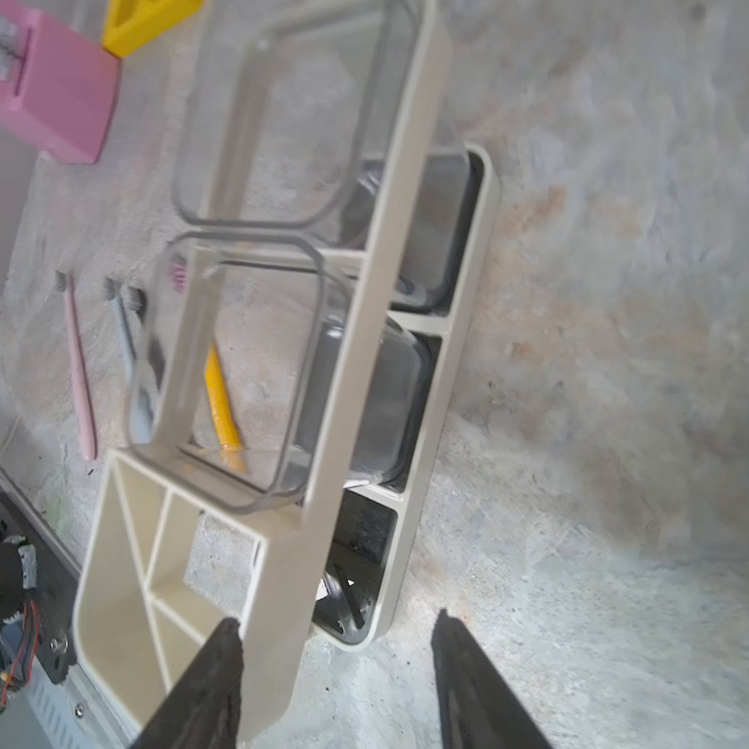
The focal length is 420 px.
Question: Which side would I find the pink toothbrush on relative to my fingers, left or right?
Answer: left

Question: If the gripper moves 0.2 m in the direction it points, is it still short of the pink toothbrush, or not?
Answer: yes

